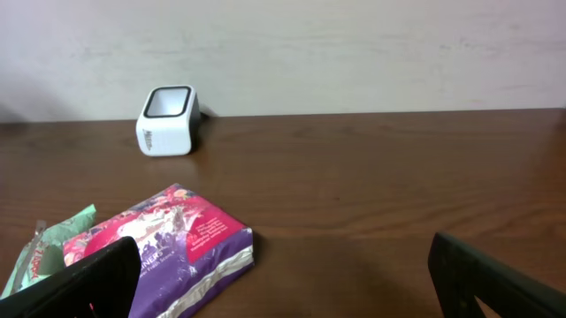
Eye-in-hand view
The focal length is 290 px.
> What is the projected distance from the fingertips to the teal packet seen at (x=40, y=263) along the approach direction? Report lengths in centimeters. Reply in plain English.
In the gripper's forward direction, the gap from the tips to the teal packet seen at (x=40, y=263) measures 11.4 cm.
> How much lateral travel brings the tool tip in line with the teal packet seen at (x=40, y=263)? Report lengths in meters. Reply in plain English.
Lining my fingers up with the teal packet seen at (x=40, y=263) takes a sideways move of 0.210 m left.
